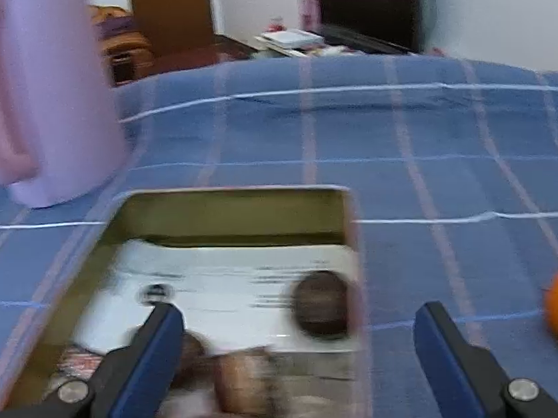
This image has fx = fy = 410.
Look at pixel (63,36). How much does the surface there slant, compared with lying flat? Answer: roughly 90 degrees
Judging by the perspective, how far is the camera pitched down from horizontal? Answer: roughly 36 degrees
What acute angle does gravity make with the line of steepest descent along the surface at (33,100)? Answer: roughly 0 degrees
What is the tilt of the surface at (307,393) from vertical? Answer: roughly 88 degrees
